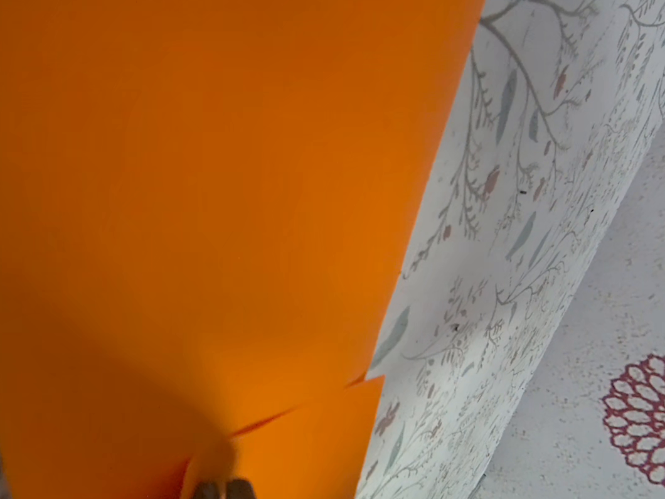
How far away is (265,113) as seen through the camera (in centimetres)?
6.6

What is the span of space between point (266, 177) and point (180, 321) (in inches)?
1.05

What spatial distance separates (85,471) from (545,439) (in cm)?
79.2

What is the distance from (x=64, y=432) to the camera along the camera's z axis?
53 mm

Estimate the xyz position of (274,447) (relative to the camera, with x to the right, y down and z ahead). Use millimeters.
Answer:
(-15, 47, 103)

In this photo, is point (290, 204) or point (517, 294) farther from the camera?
point (517, 294)

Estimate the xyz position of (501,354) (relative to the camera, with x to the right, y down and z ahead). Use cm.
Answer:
(12.1, 7.5, 35.6)

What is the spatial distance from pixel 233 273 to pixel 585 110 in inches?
9.38

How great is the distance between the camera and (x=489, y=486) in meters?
0.758

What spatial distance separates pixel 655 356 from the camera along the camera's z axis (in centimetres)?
67.1

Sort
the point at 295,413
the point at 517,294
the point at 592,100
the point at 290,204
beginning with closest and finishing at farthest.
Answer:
the point at 290,204 < the point at 295,413 < the point at 592,100 < the point at 517,294

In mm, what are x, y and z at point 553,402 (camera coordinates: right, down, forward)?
(316, 215, 722)

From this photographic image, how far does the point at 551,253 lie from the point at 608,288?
40.5 cm

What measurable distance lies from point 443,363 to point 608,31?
0.156 meters

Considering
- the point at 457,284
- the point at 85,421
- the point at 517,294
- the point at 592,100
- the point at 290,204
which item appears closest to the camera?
the point at 85,421

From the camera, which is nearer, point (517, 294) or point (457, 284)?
point (457, 284)

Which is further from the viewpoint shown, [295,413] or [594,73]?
[594,73]

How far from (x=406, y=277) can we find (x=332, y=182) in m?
0.061

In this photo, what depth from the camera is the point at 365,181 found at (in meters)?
0.097

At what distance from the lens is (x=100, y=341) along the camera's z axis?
0.053 m

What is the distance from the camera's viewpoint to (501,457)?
75.0cm

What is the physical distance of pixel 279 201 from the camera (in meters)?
0.075

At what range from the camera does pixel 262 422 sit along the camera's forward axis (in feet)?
0.315
